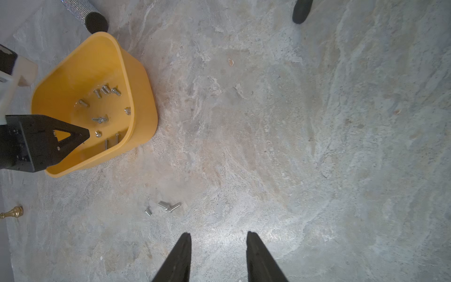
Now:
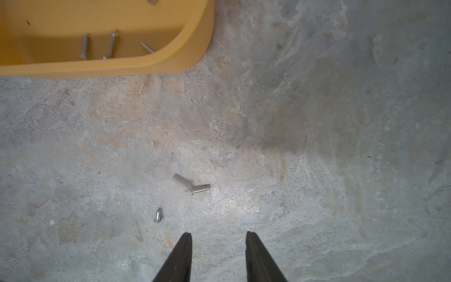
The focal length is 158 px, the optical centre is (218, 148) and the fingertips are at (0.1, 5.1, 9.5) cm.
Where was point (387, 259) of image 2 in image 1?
[317, 225]
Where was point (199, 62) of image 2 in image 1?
[157, 132]
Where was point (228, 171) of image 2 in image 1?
[188, 189]
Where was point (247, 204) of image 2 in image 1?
[205, 209]
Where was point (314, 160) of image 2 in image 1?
[234, 165]
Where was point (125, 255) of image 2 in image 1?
[144, 273]
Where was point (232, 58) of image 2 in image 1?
[172, 124]
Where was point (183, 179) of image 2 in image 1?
[165, 203]
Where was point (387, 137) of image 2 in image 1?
[270, 135]
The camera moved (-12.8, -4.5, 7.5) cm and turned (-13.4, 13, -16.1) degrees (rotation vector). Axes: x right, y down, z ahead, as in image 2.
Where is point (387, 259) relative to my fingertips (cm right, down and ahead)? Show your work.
Same point in image 1: (317, 225)
Lens distortion: small
Corrected for the turn = (317, 225) rotated by (13.4, -13, 16.1) degrees = (251, 194)
Shift in x = 251 - 387 = -136 px
Pixels from centre = 251 - 218 = 33 px
Depth = (focal length × move right - pixels from centre × move ahead) / shift = (158 × (-12.8) - 33 × 7.5) / (-136) = (-2022.4 - 247.5) / (-136) = -2269.9 / (-136) = 16.7 cm
Right of the camera ≈ 17.9 cm
Down from the camera ≈ 10.8 cm
Offset = (right, down, depth) - fingertips = (17.9, 10.8, 16.7) - (0.1, 5.1, 9.5) = (17.8, 5.7, 7.2) cm
Between the fingers? no
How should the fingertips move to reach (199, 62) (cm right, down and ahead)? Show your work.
Same point in image 1: (157, 132)
Lens distortion: small
Corrected for the turn = (157, 132) rotated by (13.4, -13, 16.1) degrees = (119, 63)
Shift in x = 119 - 199 = -80 px
Pixels from centre = 119 - 218 = -99 px
Depth = (focal length × move right - pixels from centre × move ahead) / shift = (158 × (-12.8) - (-99) × 7.5) / (-80) = (-2022.4 - (-742.5)) / (-80) = -1279.9 / (-80) = 16.0 cm
Right of the camera ≈ -1.9 cm
Down from the camera ≈ -8.1 cm
Offset = (right, down, depth) - fingertips = (-1.9, -8.1, 16.0) - (0.1, 5.1, 9.5) = (-2.0, -13.2, 6.5) cm
Between the fingers? no
